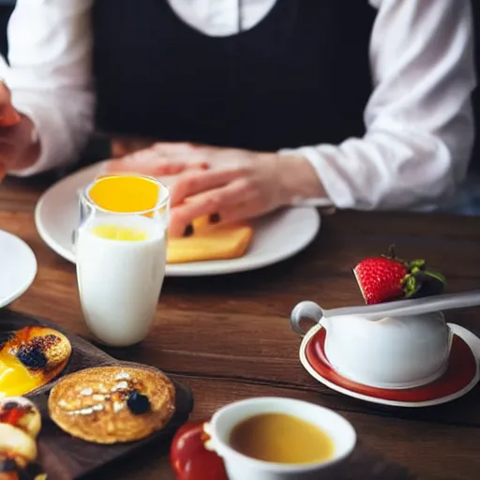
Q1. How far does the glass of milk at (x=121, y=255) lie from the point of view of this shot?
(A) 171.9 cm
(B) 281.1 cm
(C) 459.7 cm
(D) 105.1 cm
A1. (D) 105.1 cm

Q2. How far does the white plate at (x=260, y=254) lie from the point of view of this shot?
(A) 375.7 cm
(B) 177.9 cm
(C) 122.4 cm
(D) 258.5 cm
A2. (C) 122.4 cm

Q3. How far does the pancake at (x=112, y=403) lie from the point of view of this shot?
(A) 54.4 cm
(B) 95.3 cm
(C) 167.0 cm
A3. (B) 95.3 cm

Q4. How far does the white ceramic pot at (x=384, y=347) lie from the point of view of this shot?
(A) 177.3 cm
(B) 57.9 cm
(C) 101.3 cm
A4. (C) 101.3 cm

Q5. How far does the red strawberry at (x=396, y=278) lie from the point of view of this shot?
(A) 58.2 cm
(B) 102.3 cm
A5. (B) 102.3 cm

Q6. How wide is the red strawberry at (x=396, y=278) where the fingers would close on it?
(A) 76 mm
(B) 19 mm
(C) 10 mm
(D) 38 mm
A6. (D) 38 mm

